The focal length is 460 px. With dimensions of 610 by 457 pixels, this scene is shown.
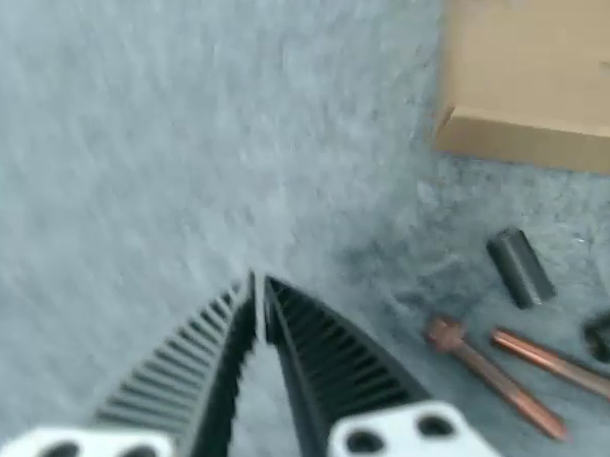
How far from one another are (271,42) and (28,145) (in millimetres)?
141

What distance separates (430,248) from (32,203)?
201 mm

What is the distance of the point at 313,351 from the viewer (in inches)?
3.86

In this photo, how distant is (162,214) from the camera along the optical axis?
0.758 ft

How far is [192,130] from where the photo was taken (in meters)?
0.24

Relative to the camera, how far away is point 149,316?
8.60 inches

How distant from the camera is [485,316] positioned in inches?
8.20

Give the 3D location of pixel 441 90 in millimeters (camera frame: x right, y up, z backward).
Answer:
(69, 70, -233)

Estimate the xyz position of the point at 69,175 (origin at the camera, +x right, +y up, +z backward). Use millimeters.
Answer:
(-122, 27, -239)

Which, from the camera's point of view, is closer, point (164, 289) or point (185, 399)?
point (185, 399)

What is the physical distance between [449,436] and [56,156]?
0.24 m

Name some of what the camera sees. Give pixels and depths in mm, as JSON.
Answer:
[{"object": "bolt", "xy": [494, 378], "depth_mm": 198}]

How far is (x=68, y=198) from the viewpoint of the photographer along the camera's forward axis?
0.774ft

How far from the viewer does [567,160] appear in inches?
8.50

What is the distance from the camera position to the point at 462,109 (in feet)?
0.69

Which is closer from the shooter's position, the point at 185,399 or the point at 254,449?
the point at 185,399

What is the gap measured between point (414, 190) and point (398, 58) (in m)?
0.07
